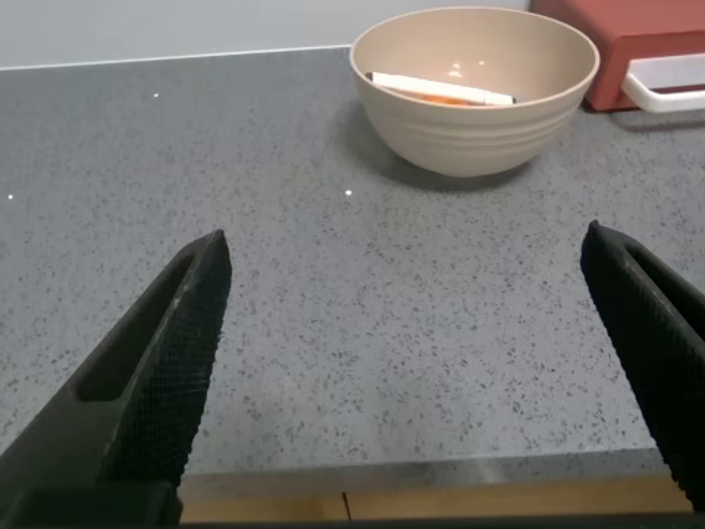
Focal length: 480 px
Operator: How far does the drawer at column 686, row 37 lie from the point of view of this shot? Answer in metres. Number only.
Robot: 0.423
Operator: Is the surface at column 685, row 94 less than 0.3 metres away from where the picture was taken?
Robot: Nope
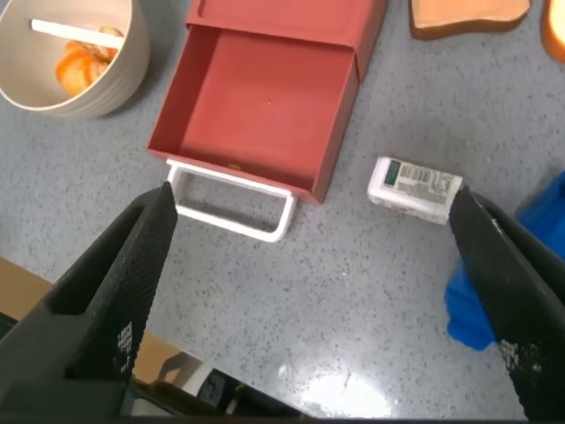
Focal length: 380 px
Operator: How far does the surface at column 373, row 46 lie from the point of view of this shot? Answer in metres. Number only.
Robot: 0.439
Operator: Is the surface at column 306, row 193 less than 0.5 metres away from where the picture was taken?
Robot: Yep
